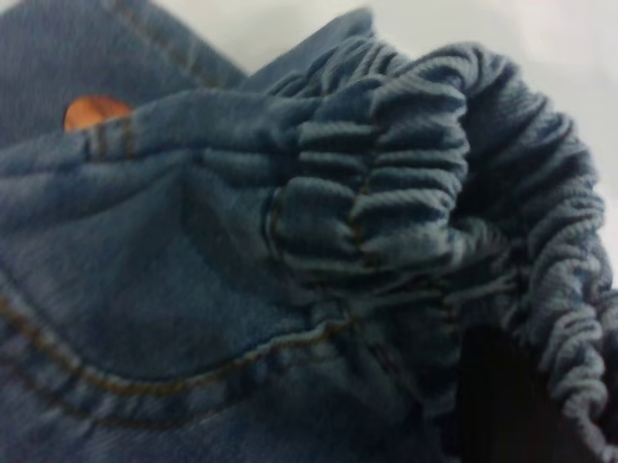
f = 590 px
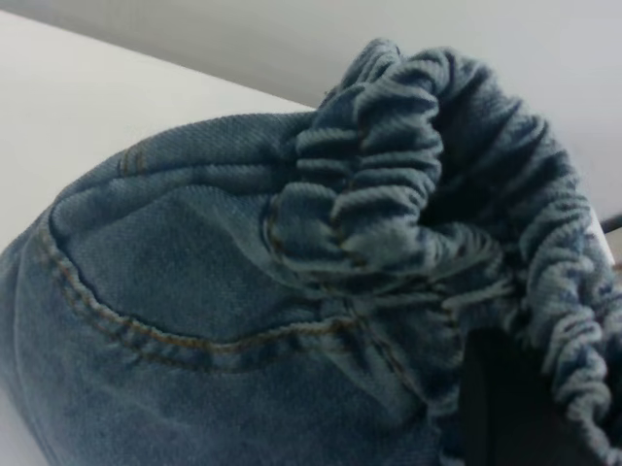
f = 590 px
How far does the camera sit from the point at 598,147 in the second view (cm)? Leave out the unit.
87.7

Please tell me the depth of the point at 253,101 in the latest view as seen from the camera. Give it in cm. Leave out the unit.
51.2

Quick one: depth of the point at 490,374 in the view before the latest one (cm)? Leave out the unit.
10.6

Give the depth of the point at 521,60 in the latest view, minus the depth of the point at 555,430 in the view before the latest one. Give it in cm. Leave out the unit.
55.9

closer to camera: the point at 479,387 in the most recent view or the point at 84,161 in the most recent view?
point at 479,387 in the most recent view

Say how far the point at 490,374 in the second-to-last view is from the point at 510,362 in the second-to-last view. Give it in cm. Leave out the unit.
0.6

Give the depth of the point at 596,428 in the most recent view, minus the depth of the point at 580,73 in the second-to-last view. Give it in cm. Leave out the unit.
-28.3

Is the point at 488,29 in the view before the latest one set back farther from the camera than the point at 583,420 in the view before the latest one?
Yes.

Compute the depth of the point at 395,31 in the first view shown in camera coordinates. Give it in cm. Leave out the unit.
30.2

